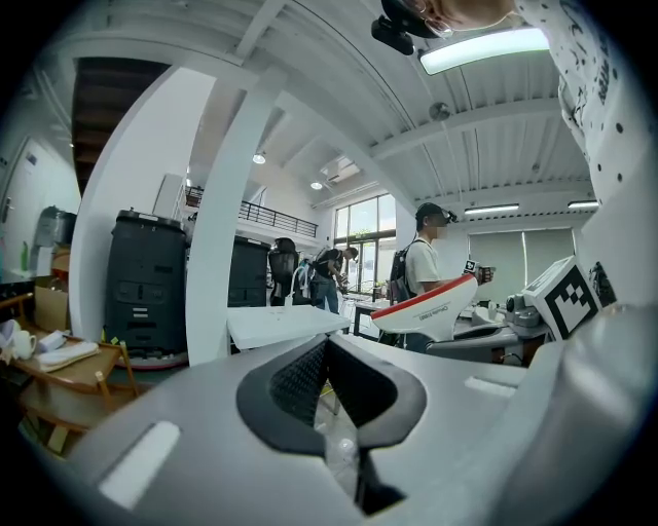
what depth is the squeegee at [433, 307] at 0.6 feet
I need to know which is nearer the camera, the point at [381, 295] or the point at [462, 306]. the point at [462, 306]
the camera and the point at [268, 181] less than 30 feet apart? yes
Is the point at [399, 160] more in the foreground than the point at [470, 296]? no
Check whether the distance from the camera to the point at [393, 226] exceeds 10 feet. yes
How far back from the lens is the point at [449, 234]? 13.5 feet
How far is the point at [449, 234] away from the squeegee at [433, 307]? 17.8 feet
